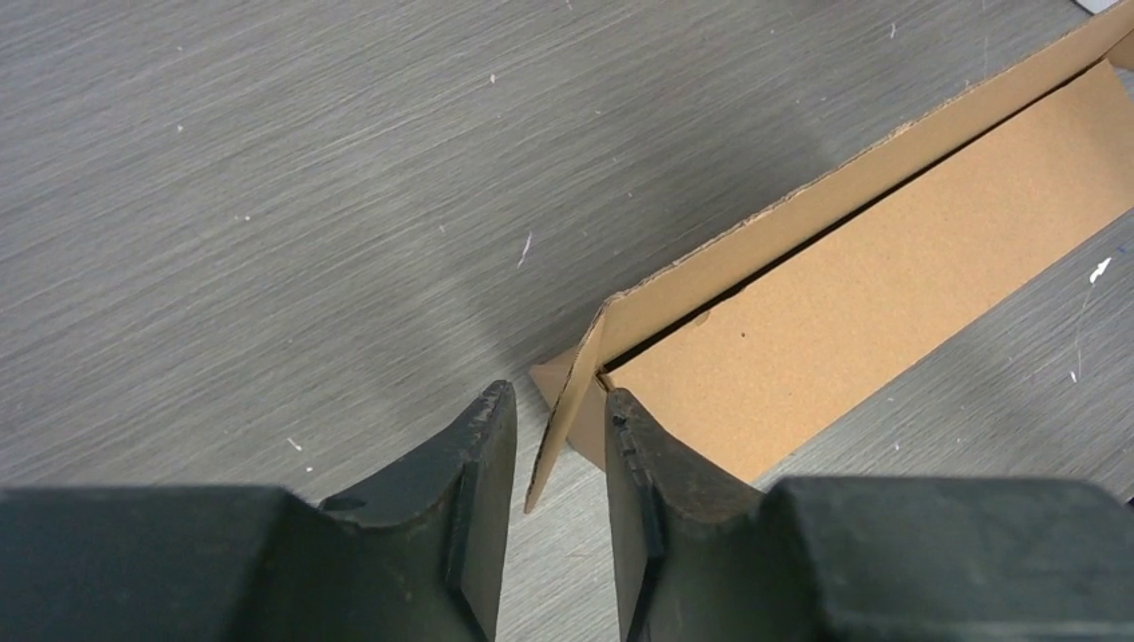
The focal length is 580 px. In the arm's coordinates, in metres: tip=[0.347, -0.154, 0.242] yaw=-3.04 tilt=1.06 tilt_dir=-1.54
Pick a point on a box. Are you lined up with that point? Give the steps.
Box: pixel (809, 304)
Going straight down, the gripper lands at: (515, 416)
Gap right in the image ≈ 0.094 m
Gap up in the image ≈ 0.035 m
Image right, in the arm's axes = (cos(yaw), sin(yaw)) = (cos(-3.04), sin(-3.04)) = (-0.995, -0.101)
Image up, in the arm's axes = (-sin(yaw), cos(yaw)) = (0.101, -0.995)
Move = gap right · image right + gap up · image up = 0.094 · (-0.995, -0.101) + 0.035 · (0.101, -0.995) = (-0.090, -0.044) m
Goal = tip + move = (0.347, -0.154) + (-0.090, -0.044) = (0.257, -0.198) m
Distance to move = √((-0.090)² + (-0.044)²) = 0.100 m
Lined up (within 0.02 m)? 0.100 ≥ 0.02, so no
